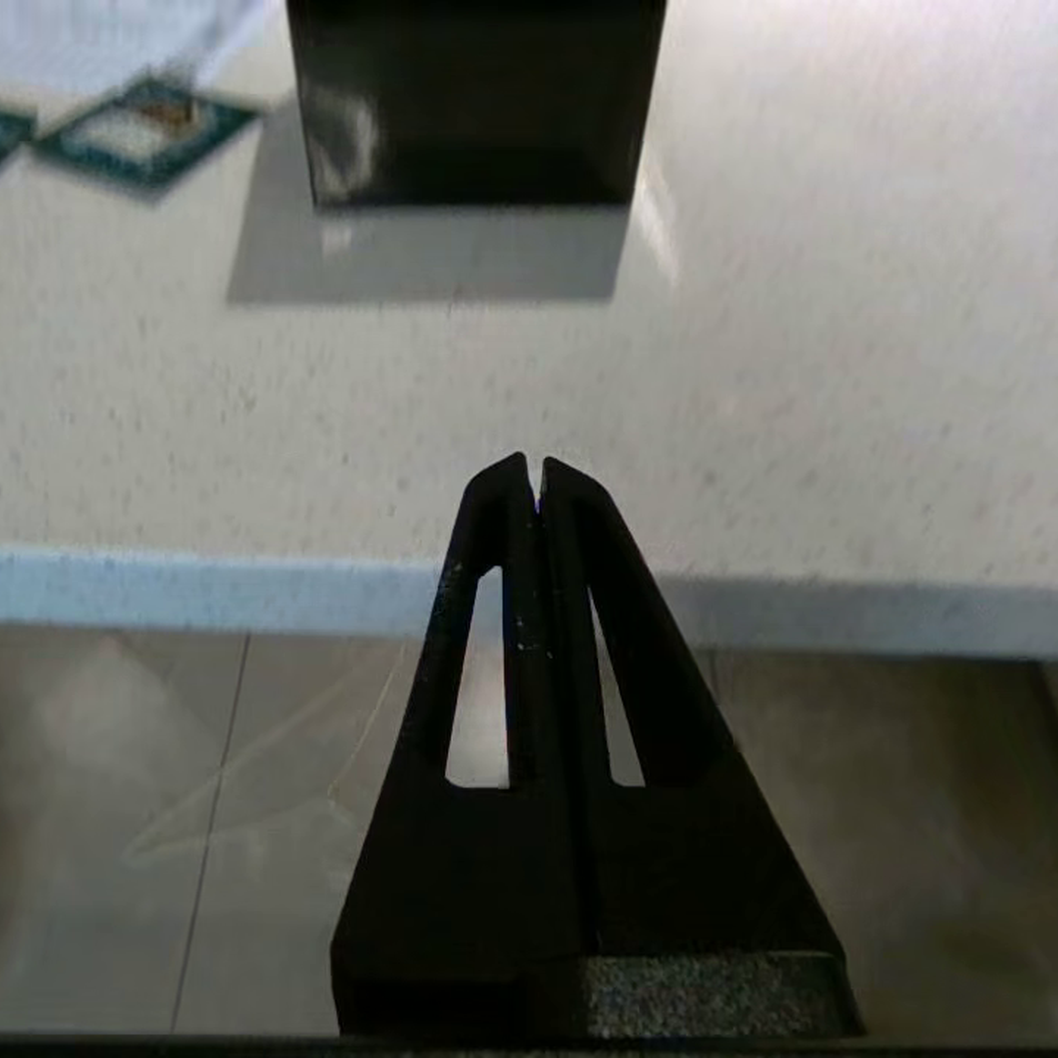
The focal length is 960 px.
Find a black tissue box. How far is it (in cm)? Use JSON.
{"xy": [473, 97], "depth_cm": 34.5}
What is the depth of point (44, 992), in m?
0.987
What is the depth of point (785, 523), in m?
0.285
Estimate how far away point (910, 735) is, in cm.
110.9
